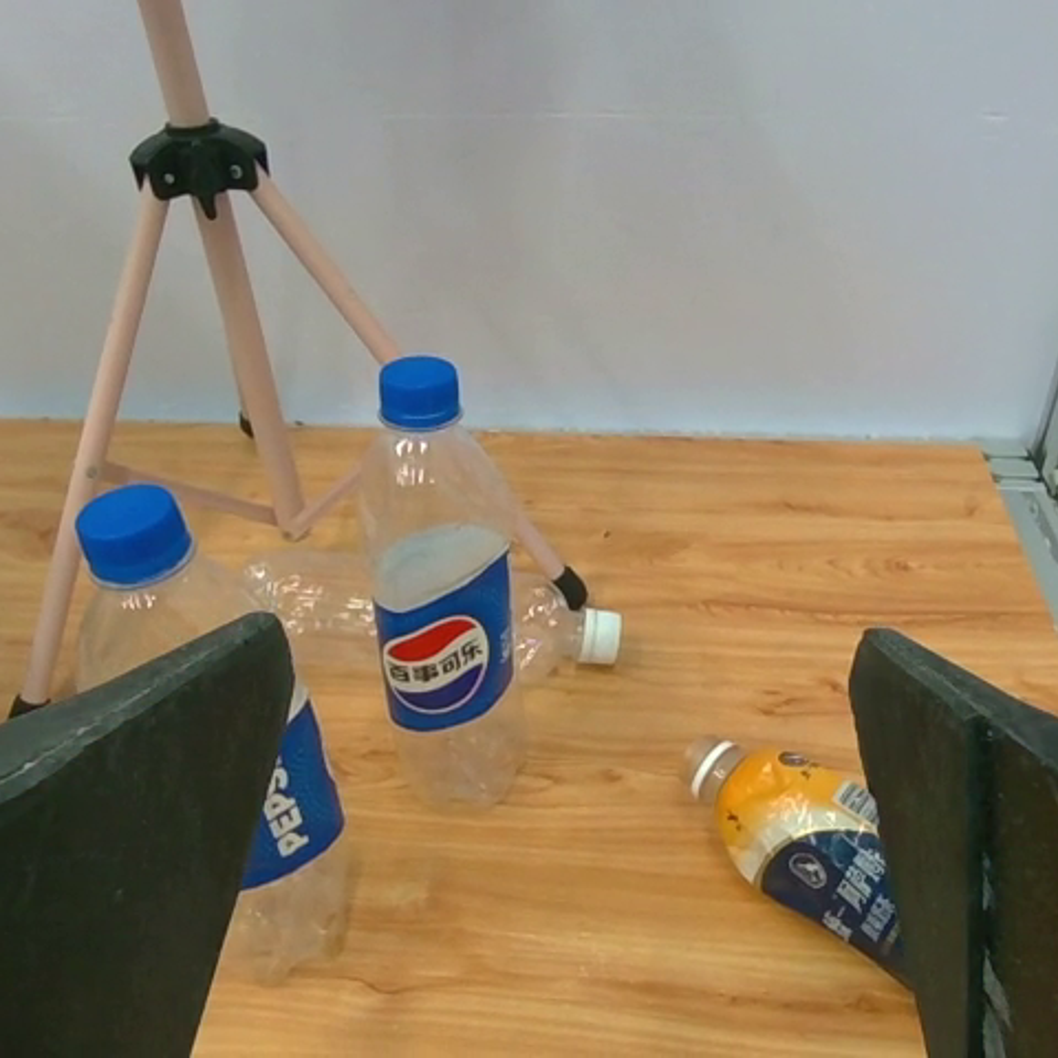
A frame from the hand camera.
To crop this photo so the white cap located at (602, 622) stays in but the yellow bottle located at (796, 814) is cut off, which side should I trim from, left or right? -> right
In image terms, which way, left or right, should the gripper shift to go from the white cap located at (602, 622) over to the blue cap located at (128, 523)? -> left
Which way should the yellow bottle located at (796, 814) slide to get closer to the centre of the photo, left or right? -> left
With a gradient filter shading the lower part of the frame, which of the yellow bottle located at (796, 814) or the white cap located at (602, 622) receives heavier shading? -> the yellow bottle
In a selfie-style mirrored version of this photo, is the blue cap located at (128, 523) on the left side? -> no
